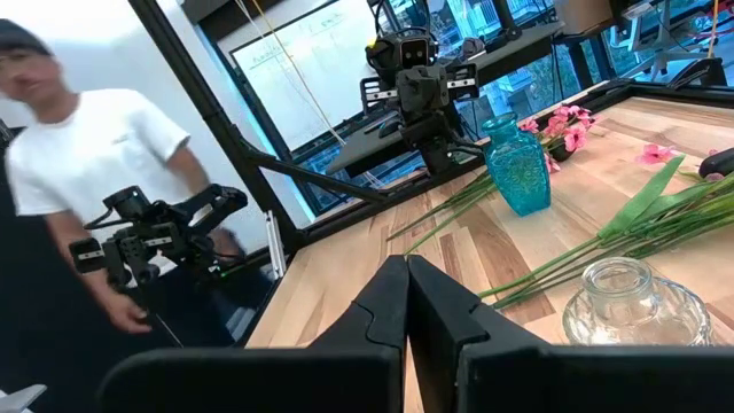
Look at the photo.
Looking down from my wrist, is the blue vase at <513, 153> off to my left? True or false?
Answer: false
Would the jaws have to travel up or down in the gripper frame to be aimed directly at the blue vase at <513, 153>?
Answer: down
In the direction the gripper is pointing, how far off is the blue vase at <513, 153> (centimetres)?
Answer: 34.5
